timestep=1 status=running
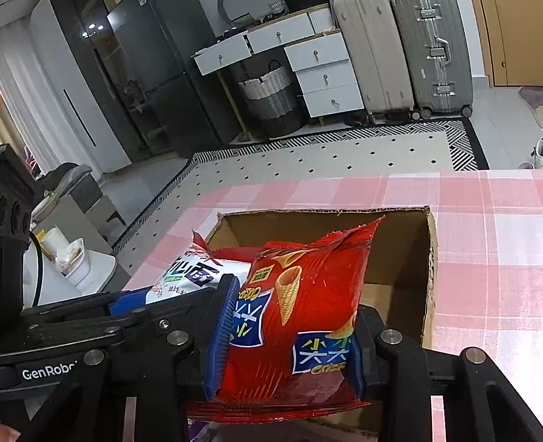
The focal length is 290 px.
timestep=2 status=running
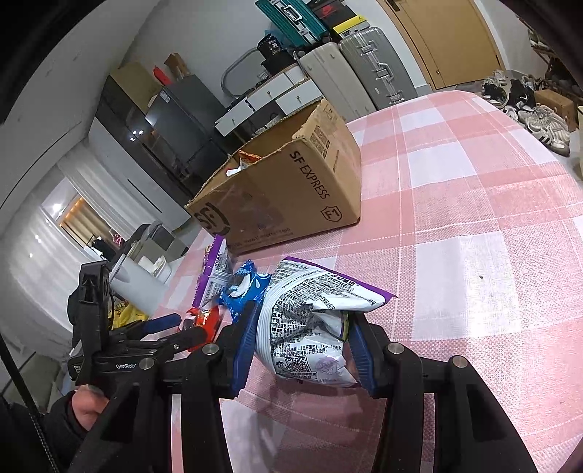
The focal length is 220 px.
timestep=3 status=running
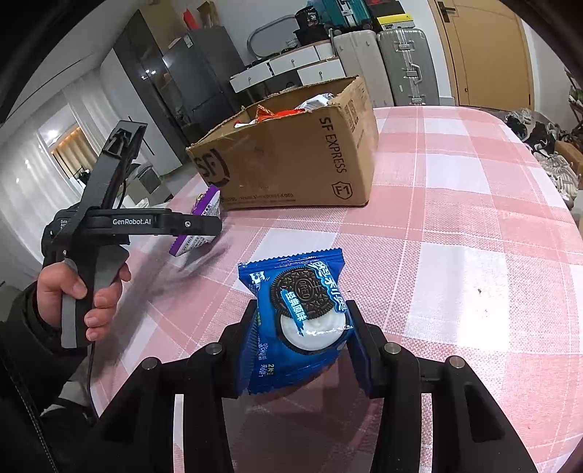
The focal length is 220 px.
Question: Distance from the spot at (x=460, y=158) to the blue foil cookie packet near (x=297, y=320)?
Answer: About 0.29 m

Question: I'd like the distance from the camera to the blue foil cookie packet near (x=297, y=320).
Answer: About 0.10 m

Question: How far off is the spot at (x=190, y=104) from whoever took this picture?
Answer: About 2.06 m

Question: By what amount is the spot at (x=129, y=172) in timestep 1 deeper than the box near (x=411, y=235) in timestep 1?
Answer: About 3.11 m

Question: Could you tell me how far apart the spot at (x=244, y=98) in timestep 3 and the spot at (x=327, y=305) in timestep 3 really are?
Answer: About 2.74 m

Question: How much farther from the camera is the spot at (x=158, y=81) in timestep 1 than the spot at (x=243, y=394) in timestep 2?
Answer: 2.06 m

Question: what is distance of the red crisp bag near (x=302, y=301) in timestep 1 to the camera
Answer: About 0.09 m

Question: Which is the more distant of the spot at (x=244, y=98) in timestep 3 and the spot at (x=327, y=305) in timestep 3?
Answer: The spot at (x=244, y=98) in timestep 3

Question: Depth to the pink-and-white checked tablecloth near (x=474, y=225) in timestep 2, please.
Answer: About 0.16 m

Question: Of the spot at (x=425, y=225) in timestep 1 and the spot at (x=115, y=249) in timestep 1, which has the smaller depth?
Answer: The spot at (x=425, y=225) in timestep 1

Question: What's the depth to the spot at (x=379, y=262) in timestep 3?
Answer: About 0.18 m

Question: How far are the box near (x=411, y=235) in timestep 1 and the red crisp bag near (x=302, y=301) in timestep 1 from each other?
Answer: About 0.18 m

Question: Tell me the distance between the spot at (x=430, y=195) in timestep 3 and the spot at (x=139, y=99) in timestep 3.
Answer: About 3.77 m

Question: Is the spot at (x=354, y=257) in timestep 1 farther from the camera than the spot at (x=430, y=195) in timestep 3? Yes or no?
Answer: No

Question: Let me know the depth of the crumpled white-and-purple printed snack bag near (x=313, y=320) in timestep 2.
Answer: About 0.10 m

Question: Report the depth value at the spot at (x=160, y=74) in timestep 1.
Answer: About 2.20 m

